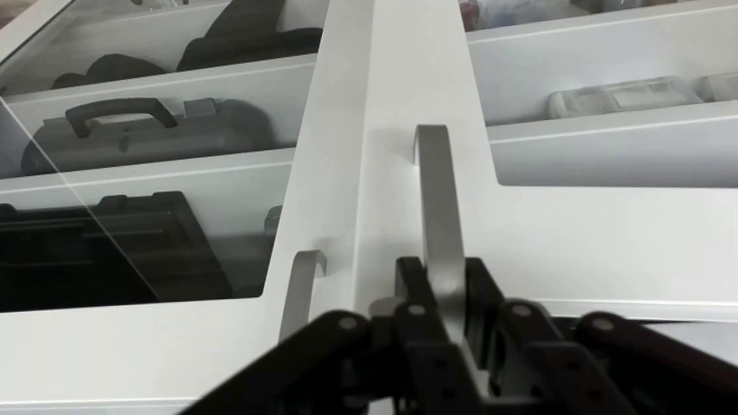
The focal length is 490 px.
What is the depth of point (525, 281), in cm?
18.4
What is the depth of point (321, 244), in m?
0.308
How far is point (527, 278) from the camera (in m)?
0.185
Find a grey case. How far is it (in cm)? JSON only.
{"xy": [221, 127], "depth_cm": 62.4}
